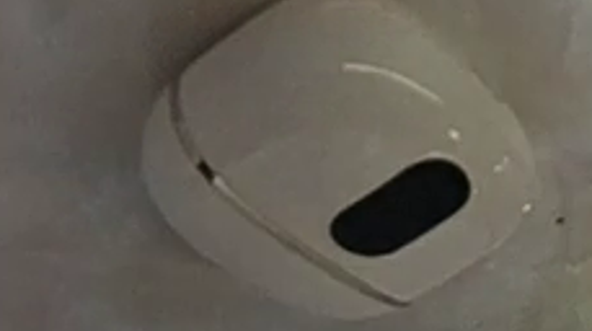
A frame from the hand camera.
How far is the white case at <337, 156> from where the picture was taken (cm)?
10.7
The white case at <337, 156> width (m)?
0.045
